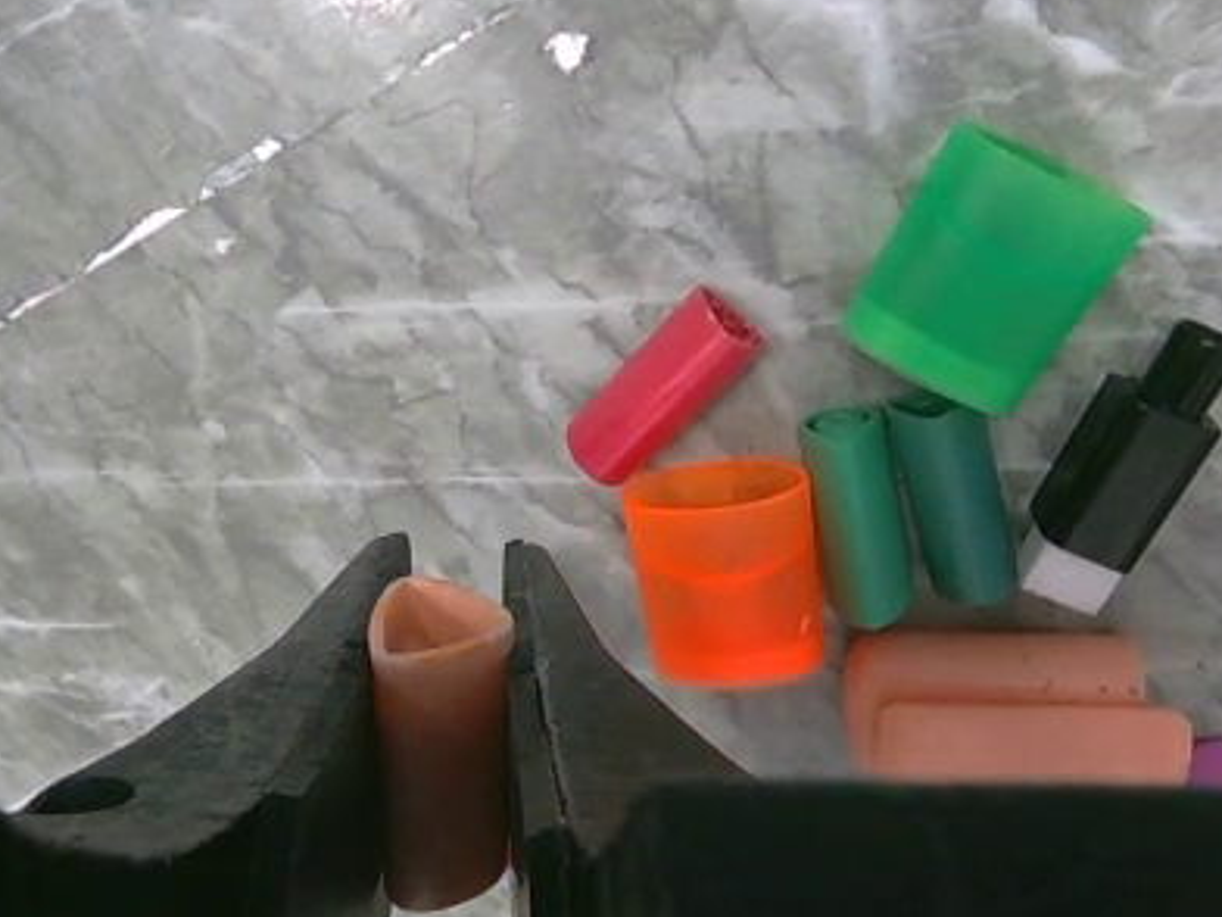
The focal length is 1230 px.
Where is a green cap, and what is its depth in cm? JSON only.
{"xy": [1005, 251], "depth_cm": 15.0}
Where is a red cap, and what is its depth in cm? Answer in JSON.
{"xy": [706, 344], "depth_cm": 16.8}
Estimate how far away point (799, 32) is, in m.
0.159
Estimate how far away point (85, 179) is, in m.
0.191
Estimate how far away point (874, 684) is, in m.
0.178
